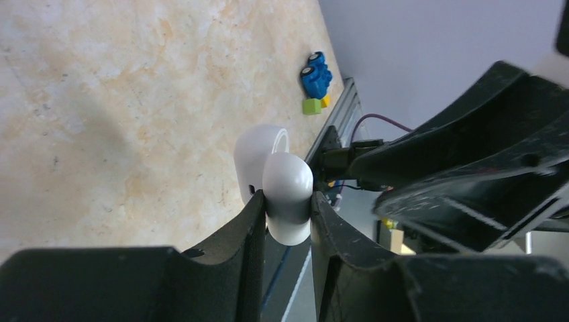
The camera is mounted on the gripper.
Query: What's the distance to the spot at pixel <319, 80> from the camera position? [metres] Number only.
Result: 0.521
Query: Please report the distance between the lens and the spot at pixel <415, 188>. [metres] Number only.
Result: 0.151
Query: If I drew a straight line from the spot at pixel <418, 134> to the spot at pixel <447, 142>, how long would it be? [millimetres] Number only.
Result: 23
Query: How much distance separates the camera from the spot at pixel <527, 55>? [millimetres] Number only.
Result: 580
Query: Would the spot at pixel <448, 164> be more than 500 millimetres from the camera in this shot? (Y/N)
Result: N.
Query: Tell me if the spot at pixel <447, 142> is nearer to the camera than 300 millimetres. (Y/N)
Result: Y.
